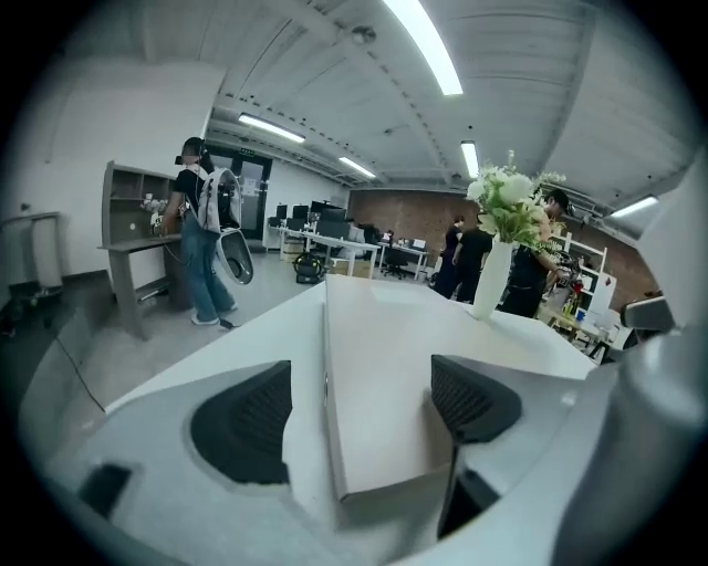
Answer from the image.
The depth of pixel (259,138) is 270.3 centimeters.
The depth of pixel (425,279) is 410.4 centimeters.
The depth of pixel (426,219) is 427.1 centimeters.
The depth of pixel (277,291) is 209.7 centimeters.
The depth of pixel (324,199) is 506.7 centimeters.
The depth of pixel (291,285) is 238.0 centimeters.
